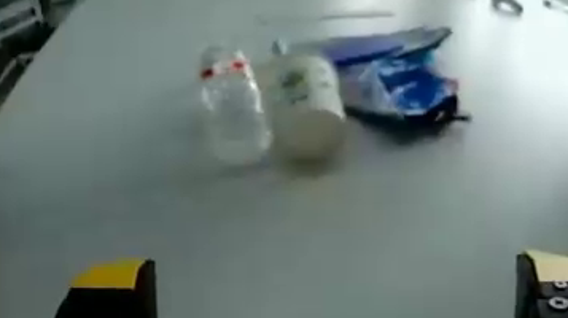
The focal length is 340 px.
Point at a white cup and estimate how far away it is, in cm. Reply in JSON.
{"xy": [303, 88], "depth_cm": 27.1}
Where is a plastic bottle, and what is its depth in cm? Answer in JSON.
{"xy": [239, 132], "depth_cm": 26.2}
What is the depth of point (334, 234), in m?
0.22
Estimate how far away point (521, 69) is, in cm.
52.2
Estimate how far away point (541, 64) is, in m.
0.56
